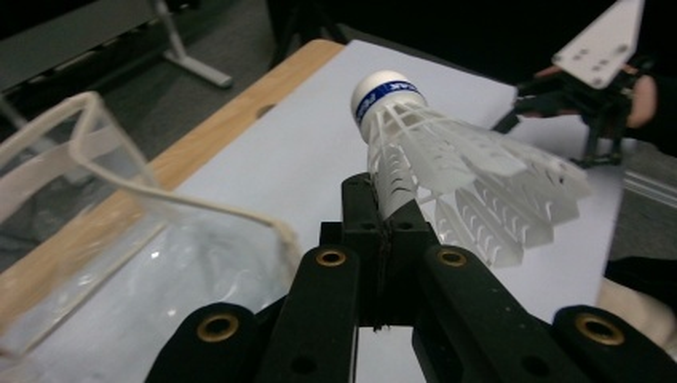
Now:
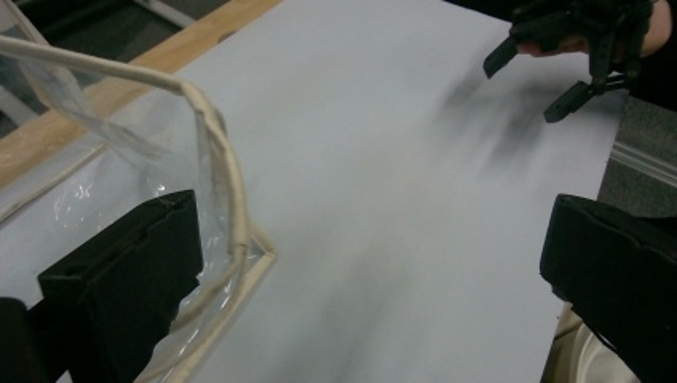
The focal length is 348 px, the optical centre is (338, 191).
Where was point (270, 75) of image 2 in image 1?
[306, 148]
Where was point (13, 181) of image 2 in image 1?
[98, 254]
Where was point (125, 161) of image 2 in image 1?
[188, 234]
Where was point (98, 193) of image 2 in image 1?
[167, 264]
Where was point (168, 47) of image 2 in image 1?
[214, 122]
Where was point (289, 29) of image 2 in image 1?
[319, 103]
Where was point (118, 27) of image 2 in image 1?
[152, 82]
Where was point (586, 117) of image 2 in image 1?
[592, 177]
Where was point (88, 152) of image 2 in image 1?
[157, 226]
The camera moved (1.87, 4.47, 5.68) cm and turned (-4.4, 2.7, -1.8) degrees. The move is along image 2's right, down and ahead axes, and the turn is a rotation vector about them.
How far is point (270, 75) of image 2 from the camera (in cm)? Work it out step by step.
In image 1: (306, 148)
Lens distortion: small
Without the rotation = (306, 148) rotated by (4.4, -2.7, 1.8) degrees = (291, 119)
Shift in y = 119 - 75 = 44 px
Pixels from centre = 119 - 191 = -72 px
Depth = (focal length × move down - pixels from centre × move ahead) / shift = (348 × 4.47 - (-72) × 5.68) / 44 = (1555.56 - (-408.96)) / 44 = 1964.52 / 44 = 44.6 cm
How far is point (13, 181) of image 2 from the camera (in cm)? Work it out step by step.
In image 1: (98, 254)
Lens distortion: small
Without the rotation = (98, 254) rotated by (4.4, -2.7, 1.8) degrees = (74, 220)
Shift in x = 74 - 13 = 61 px
Pixels from centre = 74 - 338 = -264 px
Depth = (focal length × move right - pixels from centre × move ahead) / shift = (348 × 1.87 - (-264) × 5.68) / 61 = (650.76 - (-1499.52)) / 61 = 2150.28 / 61 = 35.3 cm
